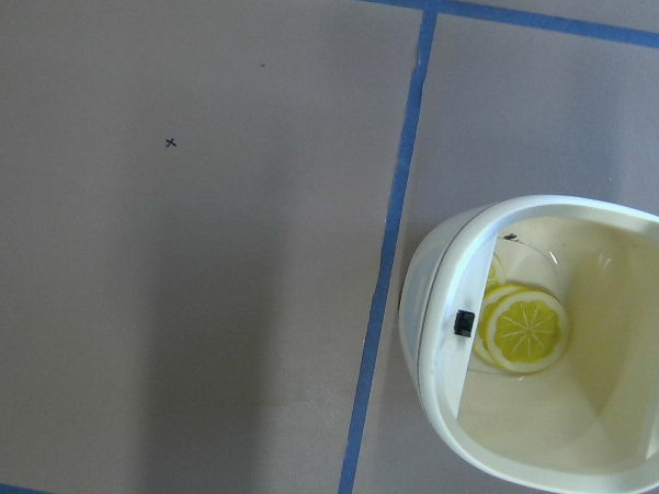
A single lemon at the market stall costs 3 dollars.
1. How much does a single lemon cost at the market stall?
A single lemon costs 3 dollars.
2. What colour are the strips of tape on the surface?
Blue
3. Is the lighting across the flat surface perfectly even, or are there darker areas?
The lighting is uneven, with a soft dark shadow on the left part of the surface.
4. distance from camera to the white bowl-like container at column 587, row 470?
24.7 cm
5. distance from the spot at column 84, row 234 to the spot at column 32, row 277?
5.0 cm
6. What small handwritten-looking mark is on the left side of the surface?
There is a small dark x-shaped mark.
7. I'd like to know the distance between the white bowl-like container at column 587, row 470 and the spot at column 284, row 314.
20.6 cm
8. Is the separation between the spot at column 84, row 234 and the camera under 70 cm? (Y/N)
Y
